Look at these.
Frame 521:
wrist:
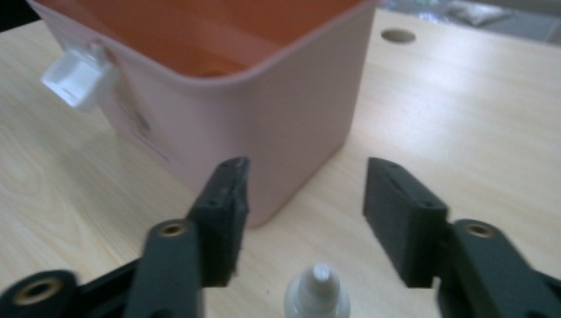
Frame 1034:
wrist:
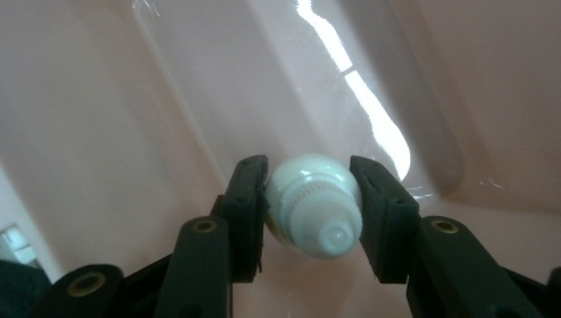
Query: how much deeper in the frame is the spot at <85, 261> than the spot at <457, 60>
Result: About 4.1 cm.
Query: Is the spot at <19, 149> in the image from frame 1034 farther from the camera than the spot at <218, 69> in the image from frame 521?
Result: No.
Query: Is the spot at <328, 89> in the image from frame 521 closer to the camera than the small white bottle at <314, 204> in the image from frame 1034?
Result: No.
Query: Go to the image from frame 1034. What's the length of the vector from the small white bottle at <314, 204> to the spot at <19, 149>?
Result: About 22.3 cm.
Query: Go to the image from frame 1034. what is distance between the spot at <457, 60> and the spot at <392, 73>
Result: About 3.5 cm.
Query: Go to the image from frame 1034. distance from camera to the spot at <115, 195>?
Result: About 19.5 cm.
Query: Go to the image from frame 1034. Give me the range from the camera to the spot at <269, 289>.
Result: About 19.8 cm.
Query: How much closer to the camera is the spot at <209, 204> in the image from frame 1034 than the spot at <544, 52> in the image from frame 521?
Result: 18.1 cm.
